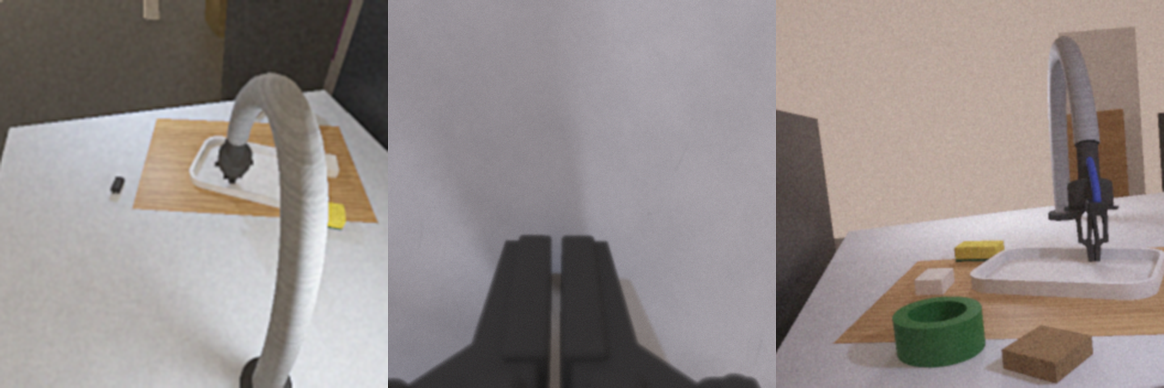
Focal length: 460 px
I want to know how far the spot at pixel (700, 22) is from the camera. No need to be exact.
10 cm
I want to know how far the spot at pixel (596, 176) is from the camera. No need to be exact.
10 cm
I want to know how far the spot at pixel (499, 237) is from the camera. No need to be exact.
10 cm
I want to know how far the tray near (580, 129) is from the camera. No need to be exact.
10 cm
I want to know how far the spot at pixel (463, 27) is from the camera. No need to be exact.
9 cm
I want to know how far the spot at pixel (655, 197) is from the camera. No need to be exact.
10 cm
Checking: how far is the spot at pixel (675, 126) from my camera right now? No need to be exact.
10 cm
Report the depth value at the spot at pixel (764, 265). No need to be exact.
11 cm
